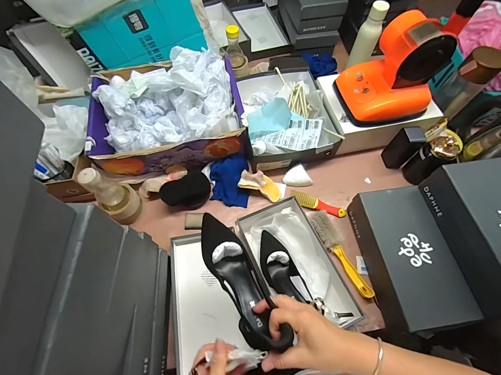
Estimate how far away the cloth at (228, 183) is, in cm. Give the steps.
Opposite edges: (235, 153), (235, 206)
Actual size across the view ≈ 15.2 cm
Size in the image = 206 - 153 = 53 px
Focal length ≈ 250 px
Depth = focal length · actual size / size in the image = 250 · 15.2 / 53 = 71.7 cm
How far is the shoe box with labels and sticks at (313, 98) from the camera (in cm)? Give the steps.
Opposite edges: (269, 71), (288, 167)
Actual size across the view ≈ 30.5 cm
Size in the image = √((288 - 269)² + (167 - 71)²) = 98 px
Depth = focal length · actual size / size in the image = 250 · 30.5 / 98 = 77.8 cm
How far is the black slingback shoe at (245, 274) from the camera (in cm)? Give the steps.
Opposite edges: (204, 213), (284, 351)
Actual size across the view ≈ 26.2 cm
Size in the image = √((284 - 204)² + (351 - 213)²) = 160 px
Depth = focal length · actual size / size in the image = 250 · 26.2 / 160 = 40.9 cm
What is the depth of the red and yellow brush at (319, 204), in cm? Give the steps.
Opposite edges: (290, 194), (345, 216)
Actual size across the view ≈ 16.4 cm
Size in the image = √((345 - 290)² + (216 - 194)²) = 59 px
Depth = focal length · actual size / size in the image = 250 · 16.4 / 59 = 69.5 cm
